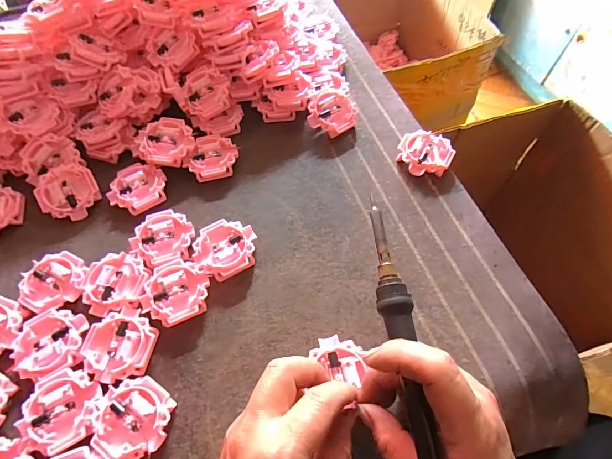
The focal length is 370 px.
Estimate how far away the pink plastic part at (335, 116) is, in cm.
40.2
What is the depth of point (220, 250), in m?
0.325
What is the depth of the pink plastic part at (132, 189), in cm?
36.4
